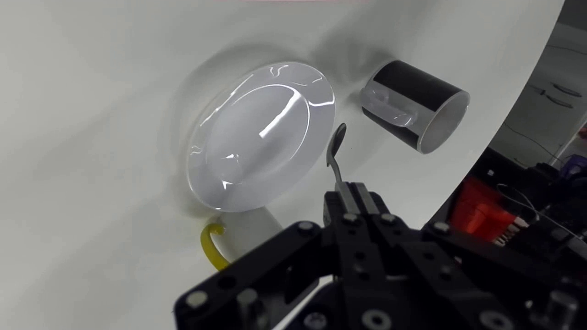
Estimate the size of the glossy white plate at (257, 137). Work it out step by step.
Physical size ≈ 18.7 cm
Edge pixels: (189, 187), (330, 85)
Apparent size = √((330 − 189)² + (187 − 85)²) = 174 px
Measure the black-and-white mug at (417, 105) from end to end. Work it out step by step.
Physical size ≈ 13.2 cm
Edge pixels: (372, 74), (454, 130)
Apparent size = √((454 − 372)² + (130 − 74)²) = 99 px
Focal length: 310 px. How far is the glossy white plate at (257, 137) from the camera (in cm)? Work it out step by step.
Depth = focal length × physical size ÷ apparent size = 310 × 18.7 ÷ 174 = 33.3 cm
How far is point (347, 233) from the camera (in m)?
0.11
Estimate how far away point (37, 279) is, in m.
0.29
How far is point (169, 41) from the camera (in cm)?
23.7
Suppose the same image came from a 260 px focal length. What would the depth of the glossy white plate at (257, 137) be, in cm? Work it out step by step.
Depth = focal length × physical size ÷ apparent size = 260 × 18.7 ÷ 174 = 27.9 cm
